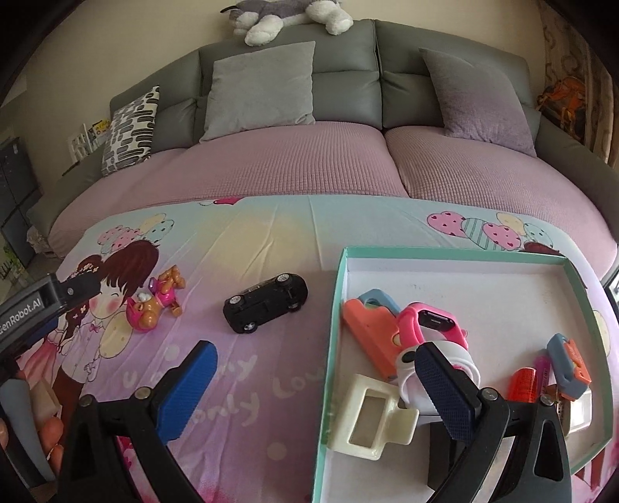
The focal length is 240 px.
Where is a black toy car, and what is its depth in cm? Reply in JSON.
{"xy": [282, 294], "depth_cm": 20.0}
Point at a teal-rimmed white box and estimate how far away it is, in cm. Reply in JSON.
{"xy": [424, 262], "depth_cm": 20.8}
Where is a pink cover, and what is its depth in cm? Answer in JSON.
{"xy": [441, 168], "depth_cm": 39.8}
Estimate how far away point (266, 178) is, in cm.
41.4
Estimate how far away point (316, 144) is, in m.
0.503
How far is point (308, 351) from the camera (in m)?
0.184
